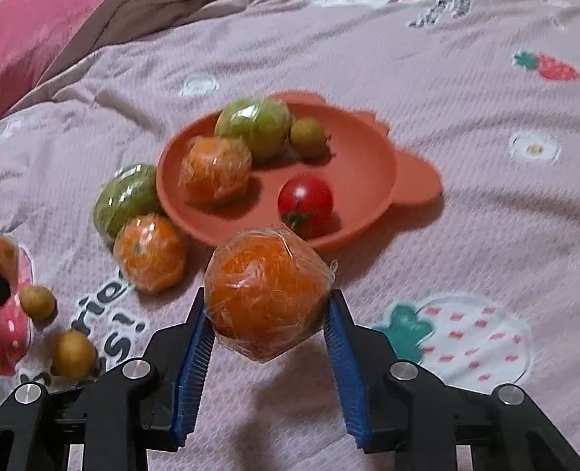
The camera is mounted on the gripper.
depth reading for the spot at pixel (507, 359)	131 mm
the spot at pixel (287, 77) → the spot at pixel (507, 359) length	262 mm
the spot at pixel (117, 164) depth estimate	262 mm
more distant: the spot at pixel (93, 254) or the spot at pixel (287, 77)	the spot at pixel (287, 77)
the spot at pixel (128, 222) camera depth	190 mm
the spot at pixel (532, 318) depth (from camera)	139 mm
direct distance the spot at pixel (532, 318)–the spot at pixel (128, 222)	211 mm
